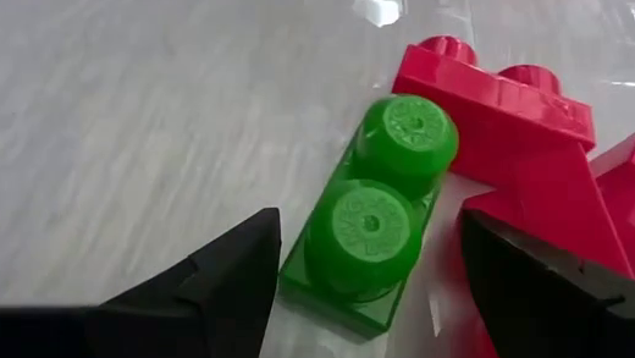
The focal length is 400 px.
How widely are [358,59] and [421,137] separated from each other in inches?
3.15

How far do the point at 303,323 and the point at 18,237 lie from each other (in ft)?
0.302

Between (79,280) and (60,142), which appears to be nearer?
(79,280)

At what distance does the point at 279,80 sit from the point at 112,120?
0.066 metres

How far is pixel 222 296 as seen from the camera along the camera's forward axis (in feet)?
0.214

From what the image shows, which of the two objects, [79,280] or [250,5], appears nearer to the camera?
[79,280]

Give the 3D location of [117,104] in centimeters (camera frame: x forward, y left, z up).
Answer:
(15.3, 7.7, 2.9)

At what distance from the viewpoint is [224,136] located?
0.492 ft

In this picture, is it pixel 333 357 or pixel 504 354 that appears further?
pixel 333 357

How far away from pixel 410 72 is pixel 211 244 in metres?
0.080

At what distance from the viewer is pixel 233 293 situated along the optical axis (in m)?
0.070

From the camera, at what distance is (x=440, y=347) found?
12.0 cm

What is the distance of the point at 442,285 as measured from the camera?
129 mm

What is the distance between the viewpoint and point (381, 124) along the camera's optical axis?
0.113m

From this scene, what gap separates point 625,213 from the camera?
0.114 meters

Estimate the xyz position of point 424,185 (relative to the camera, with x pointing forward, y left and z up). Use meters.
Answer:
(0.115, -0.032, -0.002)

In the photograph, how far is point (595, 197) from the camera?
0.102m
